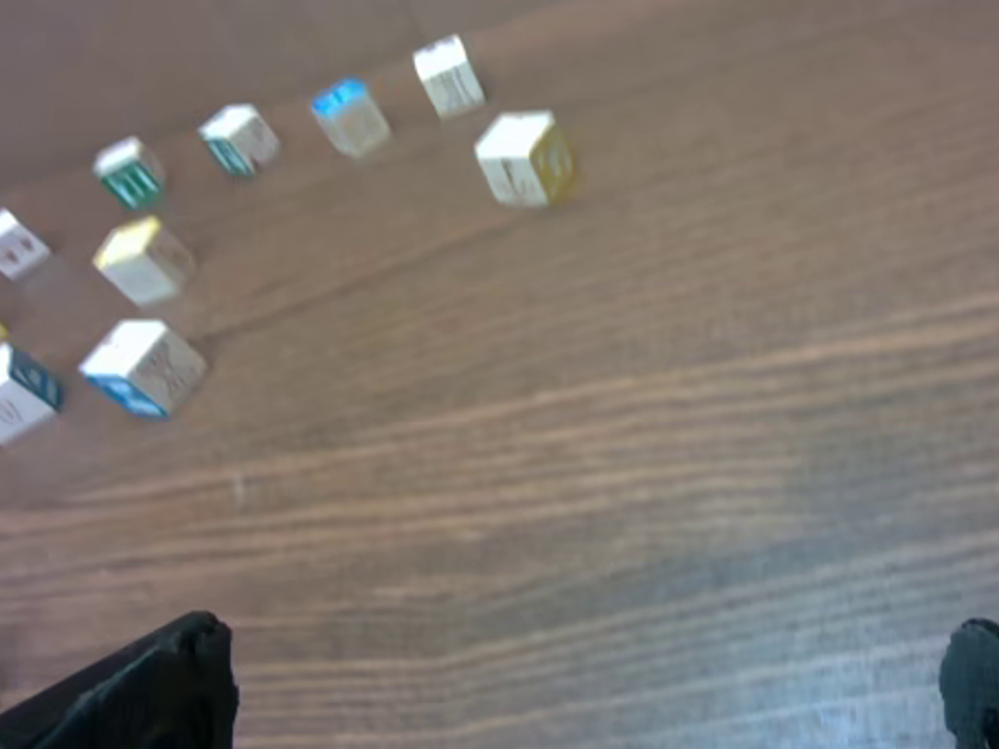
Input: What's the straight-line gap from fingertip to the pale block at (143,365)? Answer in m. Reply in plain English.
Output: Roughly 0.293 metres.
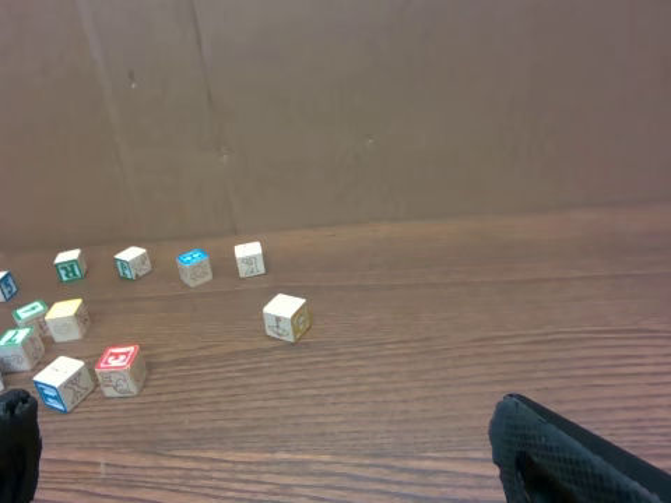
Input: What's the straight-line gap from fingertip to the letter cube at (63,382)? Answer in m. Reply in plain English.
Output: Roughly 0.322 metres.
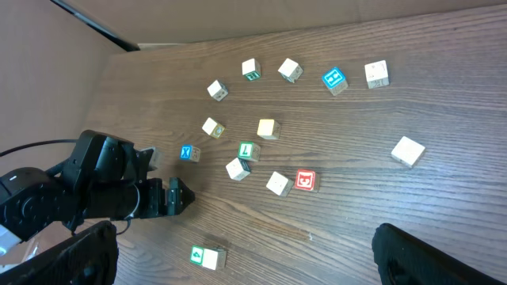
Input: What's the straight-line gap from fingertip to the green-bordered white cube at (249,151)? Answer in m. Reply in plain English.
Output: Roughly 0.380 metres.
